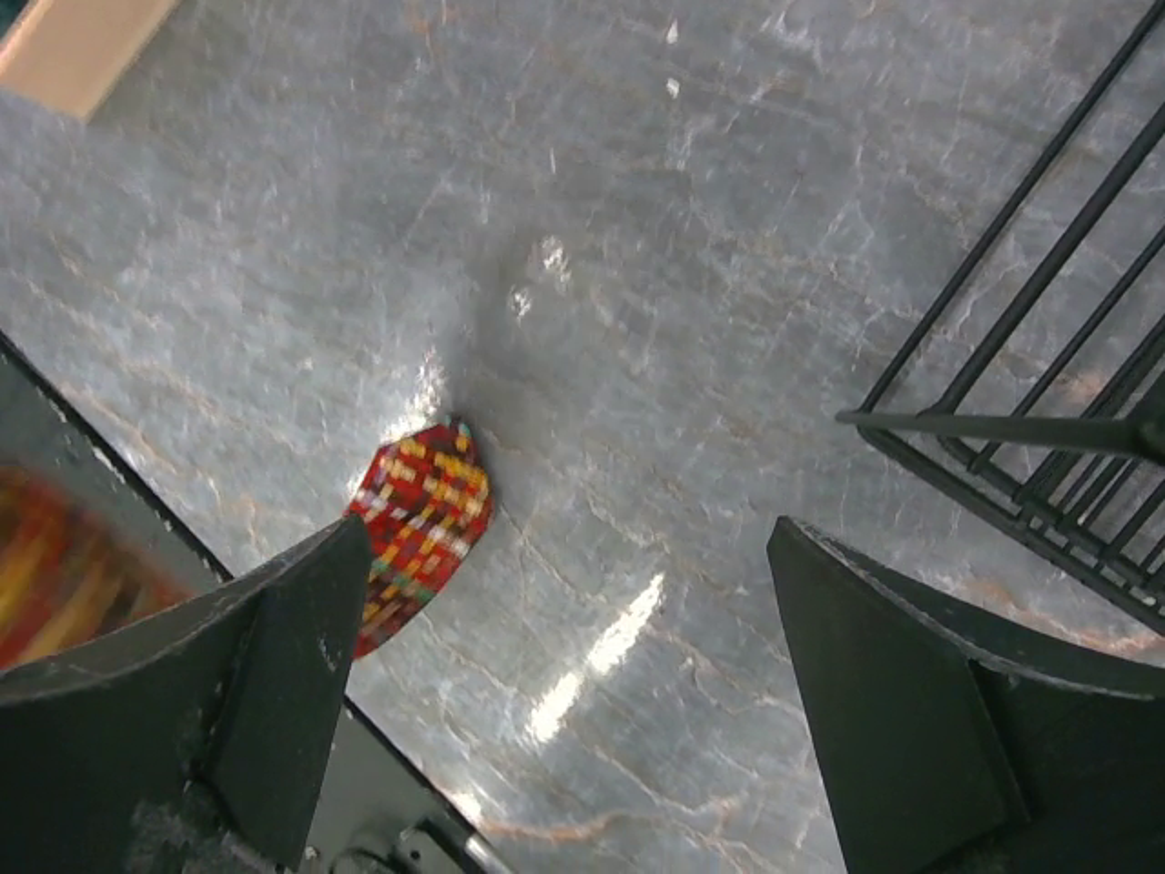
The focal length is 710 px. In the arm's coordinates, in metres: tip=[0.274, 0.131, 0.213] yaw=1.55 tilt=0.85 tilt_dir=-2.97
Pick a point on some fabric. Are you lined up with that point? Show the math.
Fabric: pixel (423, 501)
Going straight down, the gripper lands at: (662, 466)
Offset right in the picture ~ -0.106 m
Offset up in the picture ~ -0.014 m
Picture right, in the arm's axes = (cos(yaw), sin(yaw)) = (cos(1.55), sin(1.55)) = (0.021, 1.000)
Picture up, in the arm's axes = (-sin(yaw), cos(yaw)) = (-1.000, 0.021)
Move = offset right * picture right + offset up * picture up = -0.106 * (0.021, 1.000) + (-0.014) * (-1.000, 0.021) = (0.012, -0.106) m
Goal = tip + move = (0.274, 0.131) + (0.012, -0.106) = (0.286, 0.025) m
Distance to move = sqrt(0.012**2 + (-0.106)**2) = 0.107 m
Lined up (within 0.02 m)? 0.107 >= 0.02, so no
